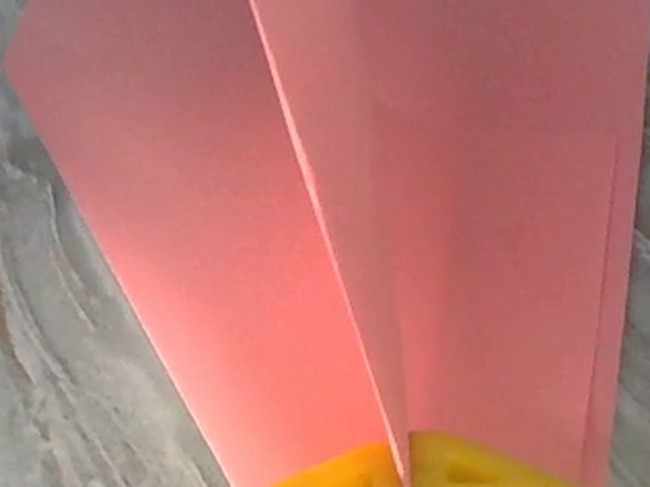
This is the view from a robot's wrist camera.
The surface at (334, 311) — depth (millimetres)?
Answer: Somewhere near 110 millimetres.
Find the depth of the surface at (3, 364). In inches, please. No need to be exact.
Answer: 5 inches, roughly.
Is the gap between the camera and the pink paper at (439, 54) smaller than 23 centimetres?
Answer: Yep.
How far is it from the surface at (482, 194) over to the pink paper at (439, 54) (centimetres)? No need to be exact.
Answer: Somewhere around 2 centimetres.
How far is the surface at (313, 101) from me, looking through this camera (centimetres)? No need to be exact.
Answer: Roughly 12 centimetres from the viewpoint.
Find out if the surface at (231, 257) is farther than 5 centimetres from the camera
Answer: Yep.
